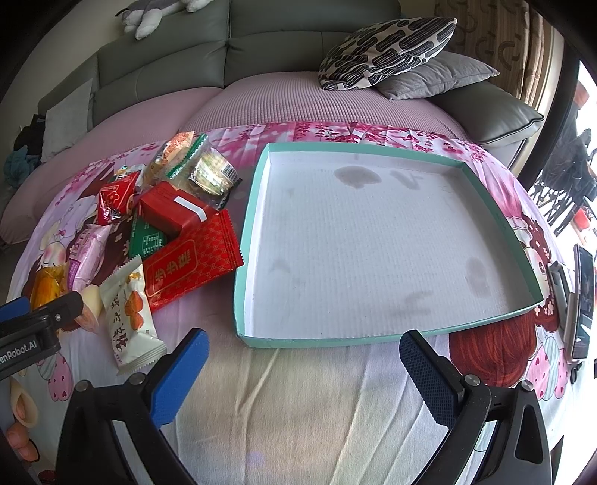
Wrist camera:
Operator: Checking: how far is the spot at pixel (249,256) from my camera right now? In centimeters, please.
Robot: About 19.2 cm.
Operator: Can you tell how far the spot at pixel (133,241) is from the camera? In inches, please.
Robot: About 7.3 in from the camera.
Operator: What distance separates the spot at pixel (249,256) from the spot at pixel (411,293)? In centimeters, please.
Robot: It comes to 14.2 cm.
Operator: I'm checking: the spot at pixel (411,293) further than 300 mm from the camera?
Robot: No.
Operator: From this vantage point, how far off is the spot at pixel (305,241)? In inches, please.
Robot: About 8.2 in from the camera.
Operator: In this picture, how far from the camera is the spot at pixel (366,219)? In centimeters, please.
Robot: About 22.4 cm.
